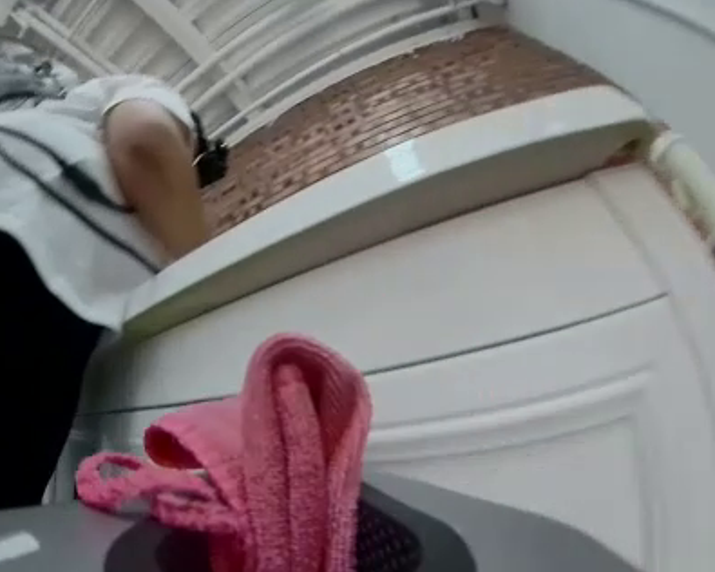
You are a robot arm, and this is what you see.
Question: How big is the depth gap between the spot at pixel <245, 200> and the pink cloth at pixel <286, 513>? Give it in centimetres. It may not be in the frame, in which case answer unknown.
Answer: Just about 119.4 centimetres.

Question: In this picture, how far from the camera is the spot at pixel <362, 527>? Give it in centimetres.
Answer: Approximately 6.5 centimetres.

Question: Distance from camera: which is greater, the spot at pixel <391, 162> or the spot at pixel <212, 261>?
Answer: I think the spot at pixel <212, 261>.

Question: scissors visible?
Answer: No

